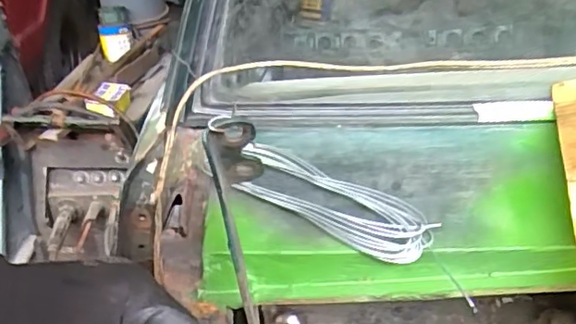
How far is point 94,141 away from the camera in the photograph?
151.7 centimetres

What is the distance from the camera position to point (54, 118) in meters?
1.44

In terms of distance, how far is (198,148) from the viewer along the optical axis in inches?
22.81

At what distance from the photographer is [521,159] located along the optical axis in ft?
1.58

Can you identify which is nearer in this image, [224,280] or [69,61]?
[224,280]

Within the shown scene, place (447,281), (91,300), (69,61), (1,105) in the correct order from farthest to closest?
1. (69,61)
2. (1,105)
3. (447,281)
4. (91,300)

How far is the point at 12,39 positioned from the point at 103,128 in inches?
31.56

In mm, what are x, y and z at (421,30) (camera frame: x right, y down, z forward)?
(137, -136, 597)

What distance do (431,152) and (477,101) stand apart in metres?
0.07

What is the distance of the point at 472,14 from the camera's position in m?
0.57

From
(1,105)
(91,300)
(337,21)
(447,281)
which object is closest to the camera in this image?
(91,300)

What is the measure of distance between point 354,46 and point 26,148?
4.098 ft

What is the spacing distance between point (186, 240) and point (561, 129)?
0.32 metres

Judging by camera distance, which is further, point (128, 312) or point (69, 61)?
point (69, 61)

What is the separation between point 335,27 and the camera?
0.58m

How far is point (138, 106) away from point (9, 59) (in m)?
0.62

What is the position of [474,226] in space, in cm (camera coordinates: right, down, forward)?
(13.7, 4.7, 42.9)

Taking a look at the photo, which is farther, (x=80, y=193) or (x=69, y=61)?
(x=69, y=61)

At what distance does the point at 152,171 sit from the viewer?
636 millimetres

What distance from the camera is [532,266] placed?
16.25 inches

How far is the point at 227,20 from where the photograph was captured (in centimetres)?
63.6

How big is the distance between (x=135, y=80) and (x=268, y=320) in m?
1.38

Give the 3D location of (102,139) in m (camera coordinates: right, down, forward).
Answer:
(-0.485, -0.060, 1.501)
